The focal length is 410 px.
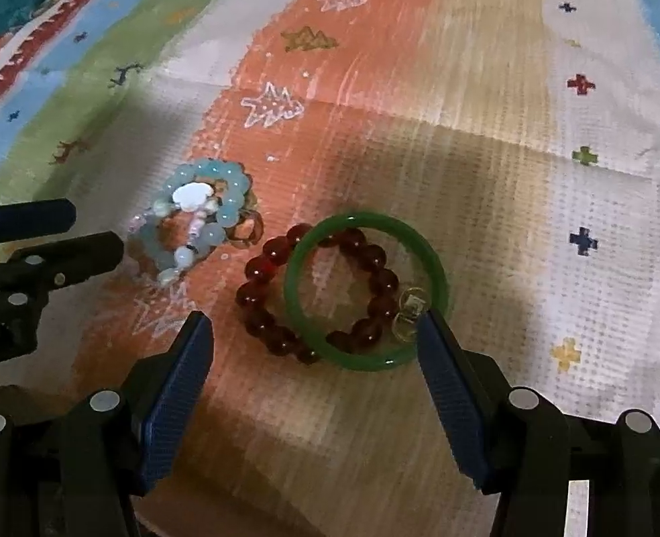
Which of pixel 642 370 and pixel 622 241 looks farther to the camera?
pixel 622 241

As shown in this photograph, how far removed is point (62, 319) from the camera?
0.200m

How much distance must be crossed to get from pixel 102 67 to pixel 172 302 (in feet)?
0.804

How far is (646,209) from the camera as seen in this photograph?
0.179 meters

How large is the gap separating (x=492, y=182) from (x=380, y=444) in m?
0.140

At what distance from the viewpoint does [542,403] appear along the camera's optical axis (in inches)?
3.03

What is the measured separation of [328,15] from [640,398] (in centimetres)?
32.4

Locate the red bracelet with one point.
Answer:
(280,312)

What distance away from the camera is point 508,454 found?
0.070 meters

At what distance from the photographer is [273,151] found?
0.229 metres

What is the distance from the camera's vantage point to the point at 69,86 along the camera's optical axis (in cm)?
29.1

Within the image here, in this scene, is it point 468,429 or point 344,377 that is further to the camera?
point 344,377

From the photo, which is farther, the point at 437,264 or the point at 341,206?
the point at 341,206

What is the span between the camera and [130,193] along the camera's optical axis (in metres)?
0.230

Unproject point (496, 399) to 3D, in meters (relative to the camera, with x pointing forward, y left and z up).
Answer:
(0.082, -0.036, -0.029)

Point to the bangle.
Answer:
(369, 291)

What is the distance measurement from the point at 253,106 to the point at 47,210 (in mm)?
141

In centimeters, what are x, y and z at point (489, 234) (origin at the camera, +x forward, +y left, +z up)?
(19.1, -7.8, 1.5)

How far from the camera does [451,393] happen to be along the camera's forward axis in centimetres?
9.3
